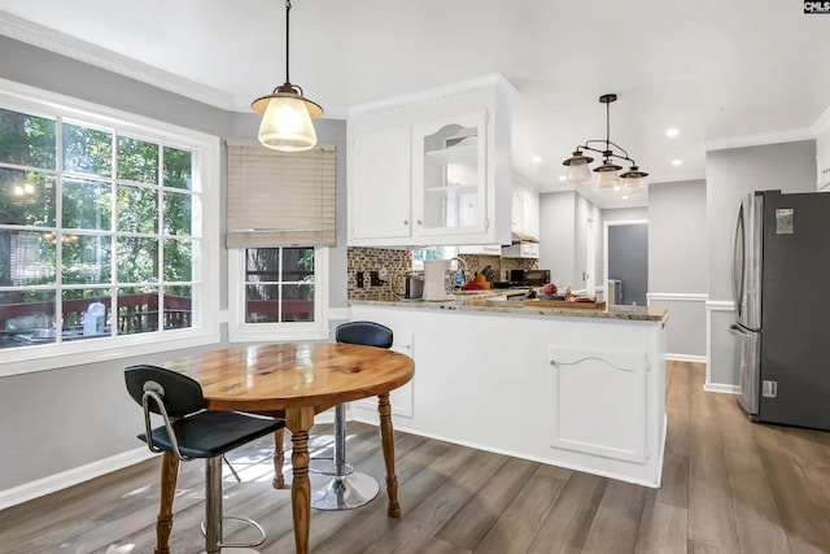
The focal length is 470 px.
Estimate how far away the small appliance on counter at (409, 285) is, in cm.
346.9
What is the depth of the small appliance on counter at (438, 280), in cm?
343.8
